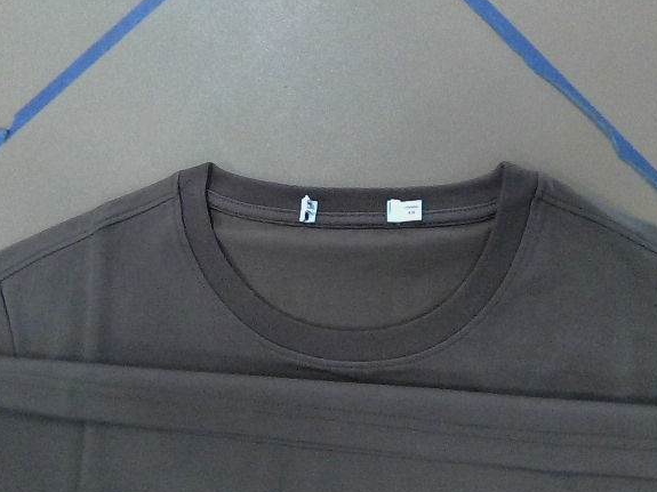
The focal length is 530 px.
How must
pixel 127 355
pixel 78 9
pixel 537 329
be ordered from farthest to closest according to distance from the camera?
1. pixel 78 9
2. pixel 127 355
3. pixel 537 329

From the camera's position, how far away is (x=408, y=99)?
0.30m

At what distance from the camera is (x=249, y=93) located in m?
0.32

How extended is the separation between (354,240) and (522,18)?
157 millimetres

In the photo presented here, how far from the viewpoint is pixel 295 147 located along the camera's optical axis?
309 mm

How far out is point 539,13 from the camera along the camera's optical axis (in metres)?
0.30

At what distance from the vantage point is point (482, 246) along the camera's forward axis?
0.29m

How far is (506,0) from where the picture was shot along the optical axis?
303mm

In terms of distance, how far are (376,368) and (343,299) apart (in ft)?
0.14

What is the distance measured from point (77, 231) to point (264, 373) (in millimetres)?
143

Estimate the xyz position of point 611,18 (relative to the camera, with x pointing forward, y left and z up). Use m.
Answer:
(0.294, -0.157, 0.126)

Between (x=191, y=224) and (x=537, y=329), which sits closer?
(x=537, y=329)

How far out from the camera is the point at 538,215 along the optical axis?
28.7cm

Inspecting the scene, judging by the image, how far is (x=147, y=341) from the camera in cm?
30.6

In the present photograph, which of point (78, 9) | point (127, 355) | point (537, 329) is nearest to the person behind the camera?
point (537, 329)

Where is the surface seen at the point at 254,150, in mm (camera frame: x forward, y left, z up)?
(312, 44, 57)

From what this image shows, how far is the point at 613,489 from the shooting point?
0.877 feet

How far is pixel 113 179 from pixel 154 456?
164 millimetres

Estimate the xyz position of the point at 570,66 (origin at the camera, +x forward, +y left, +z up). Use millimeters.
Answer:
(294, -134, 99)

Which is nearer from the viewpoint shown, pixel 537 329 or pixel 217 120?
pixel 537 329

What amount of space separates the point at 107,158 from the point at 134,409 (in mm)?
151

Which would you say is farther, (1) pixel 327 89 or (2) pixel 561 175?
(1) pixel 327 89

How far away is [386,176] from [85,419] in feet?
0.73
